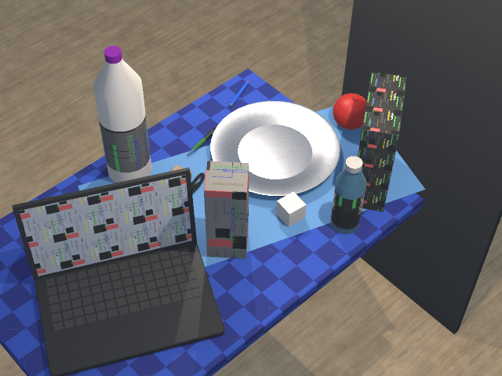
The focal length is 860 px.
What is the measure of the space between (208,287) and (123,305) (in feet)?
0.50

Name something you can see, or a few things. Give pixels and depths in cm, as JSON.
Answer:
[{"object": "laptop", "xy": [118, 271], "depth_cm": 155.5}, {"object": "bottle", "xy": [348, 197], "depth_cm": 154.9}]

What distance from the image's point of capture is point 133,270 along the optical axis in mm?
1556

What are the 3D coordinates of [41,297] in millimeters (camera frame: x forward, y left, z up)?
(1518, 371, -194)

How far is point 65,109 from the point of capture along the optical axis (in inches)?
123.53

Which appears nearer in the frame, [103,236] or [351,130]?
[103,236]

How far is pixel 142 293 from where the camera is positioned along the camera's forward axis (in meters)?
1.52

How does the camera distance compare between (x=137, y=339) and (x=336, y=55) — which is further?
(x=336, y=55)

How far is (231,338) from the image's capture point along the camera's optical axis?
148.3cm

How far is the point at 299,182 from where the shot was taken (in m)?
1.70

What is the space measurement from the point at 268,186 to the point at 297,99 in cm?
153.6

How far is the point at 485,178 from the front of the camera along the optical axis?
2072 millimetres

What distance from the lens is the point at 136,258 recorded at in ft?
5.17

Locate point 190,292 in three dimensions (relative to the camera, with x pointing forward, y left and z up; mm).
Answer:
(1528, 107, -187)

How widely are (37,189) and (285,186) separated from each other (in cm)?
143.2

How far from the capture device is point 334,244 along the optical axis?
1615mm

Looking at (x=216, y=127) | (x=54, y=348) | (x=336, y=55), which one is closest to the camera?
(x=54, y=348)

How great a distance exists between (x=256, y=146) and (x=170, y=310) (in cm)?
43.1
